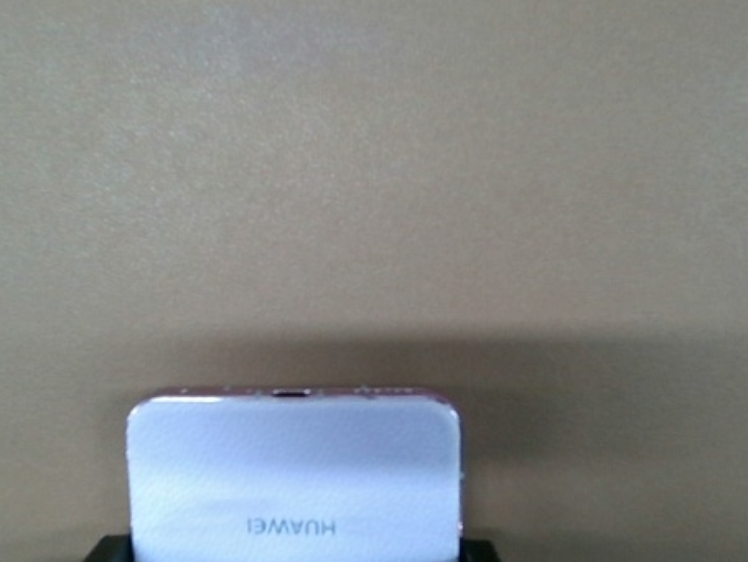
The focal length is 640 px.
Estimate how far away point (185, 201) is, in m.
0.151
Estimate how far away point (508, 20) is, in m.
0.147
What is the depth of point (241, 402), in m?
0.138
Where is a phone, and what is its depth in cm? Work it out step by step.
Location: (299, 510)
Opposite edges: (135, 555), (457, 555)
Size in the image = 457 - 135 = 322 px
Physical size ≈ 7.1 cm
Distance from the camera = focal length * physical size / size in the image = 640 * 7.1 / 322 = 14.1 cm
